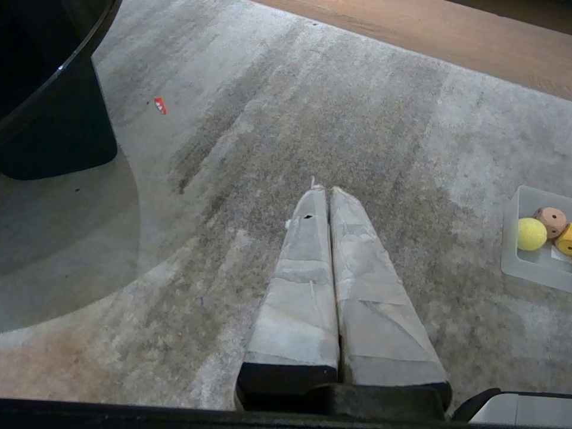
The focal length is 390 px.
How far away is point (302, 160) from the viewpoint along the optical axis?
885mm

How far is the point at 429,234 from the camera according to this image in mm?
789

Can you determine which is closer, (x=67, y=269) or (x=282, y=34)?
(x=67, y=269)

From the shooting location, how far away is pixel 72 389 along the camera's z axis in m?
0.636

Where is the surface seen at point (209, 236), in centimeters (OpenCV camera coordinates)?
(-15.6, 4.5, 78.3)

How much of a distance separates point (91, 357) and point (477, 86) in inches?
43.11

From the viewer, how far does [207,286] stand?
0.728 metres

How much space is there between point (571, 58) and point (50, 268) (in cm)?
143.2

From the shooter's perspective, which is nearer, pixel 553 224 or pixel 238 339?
pixel 238 339

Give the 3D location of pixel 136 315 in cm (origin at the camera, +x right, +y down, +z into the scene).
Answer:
(-27.2, 18.5, 69.9)

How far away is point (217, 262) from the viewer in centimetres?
75.4

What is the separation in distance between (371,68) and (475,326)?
71.3 centimetres

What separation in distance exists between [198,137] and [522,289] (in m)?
0.764

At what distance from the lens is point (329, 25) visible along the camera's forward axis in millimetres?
1158

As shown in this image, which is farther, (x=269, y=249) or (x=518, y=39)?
(x=518, y=39)

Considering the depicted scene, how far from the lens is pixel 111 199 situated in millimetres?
827

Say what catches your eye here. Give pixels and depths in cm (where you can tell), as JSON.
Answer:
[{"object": "beige die", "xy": [551, 221], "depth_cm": 74.5}, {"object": "clear box", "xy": [563, 284]}]

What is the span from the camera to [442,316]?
2.307ft
